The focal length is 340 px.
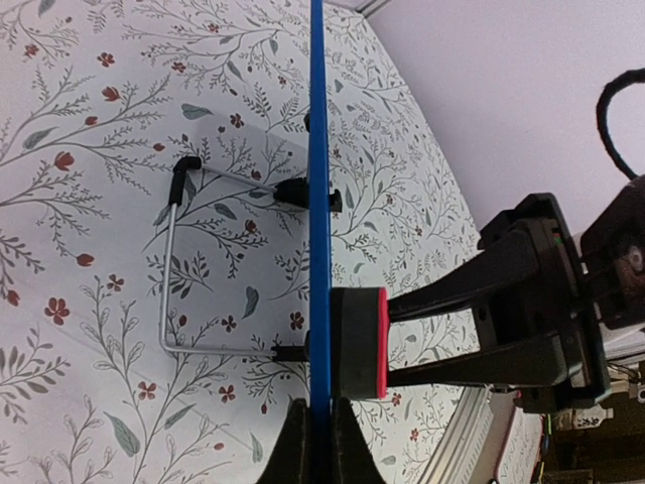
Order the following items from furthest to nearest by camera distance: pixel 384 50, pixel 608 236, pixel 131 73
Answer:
pixel 384 50
pixel 131 73
pixel 608 236

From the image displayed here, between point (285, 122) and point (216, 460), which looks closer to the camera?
point (216, 460)

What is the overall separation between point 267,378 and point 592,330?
232mm

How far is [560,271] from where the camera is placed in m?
0.119

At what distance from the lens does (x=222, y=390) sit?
0.764 ft

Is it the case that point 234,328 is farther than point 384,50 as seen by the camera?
No

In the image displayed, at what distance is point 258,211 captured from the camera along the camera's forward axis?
1.011 ft

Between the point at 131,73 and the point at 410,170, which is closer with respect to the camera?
the point at 131,73

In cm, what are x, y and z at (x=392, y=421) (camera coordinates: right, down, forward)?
(8.3, 20.9, 34.6)

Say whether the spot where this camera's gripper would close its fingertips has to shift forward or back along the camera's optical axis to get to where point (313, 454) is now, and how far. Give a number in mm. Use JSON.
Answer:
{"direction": "back", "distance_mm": 18}

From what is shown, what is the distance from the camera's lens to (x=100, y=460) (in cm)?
15.6

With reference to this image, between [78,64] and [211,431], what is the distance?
31.2 centimetres

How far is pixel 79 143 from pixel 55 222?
0.209 feet

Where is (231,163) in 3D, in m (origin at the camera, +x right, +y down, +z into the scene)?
(-0.081, -0.067, 0.302)

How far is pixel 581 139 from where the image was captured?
535 mm

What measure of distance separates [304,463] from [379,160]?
0.458 metres

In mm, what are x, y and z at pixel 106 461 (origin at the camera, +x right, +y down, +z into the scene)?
(-136, 143, 158)

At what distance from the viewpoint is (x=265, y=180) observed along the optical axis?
325mm

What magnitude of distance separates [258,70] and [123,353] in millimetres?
326

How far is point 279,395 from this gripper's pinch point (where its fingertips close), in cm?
19.2

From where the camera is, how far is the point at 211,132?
29.5cm

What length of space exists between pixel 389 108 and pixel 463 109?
22.3 cm

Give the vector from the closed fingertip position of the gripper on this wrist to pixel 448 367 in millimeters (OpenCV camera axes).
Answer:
(48, -3, 23)

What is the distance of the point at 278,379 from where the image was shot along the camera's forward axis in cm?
26.9

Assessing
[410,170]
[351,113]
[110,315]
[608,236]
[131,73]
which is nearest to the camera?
[608,236]

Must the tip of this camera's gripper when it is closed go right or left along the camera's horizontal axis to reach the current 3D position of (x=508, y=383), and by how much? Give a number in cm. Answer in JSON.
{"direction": "right", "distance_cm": 7.1}

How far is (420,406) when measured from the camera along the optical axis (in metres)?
0.388
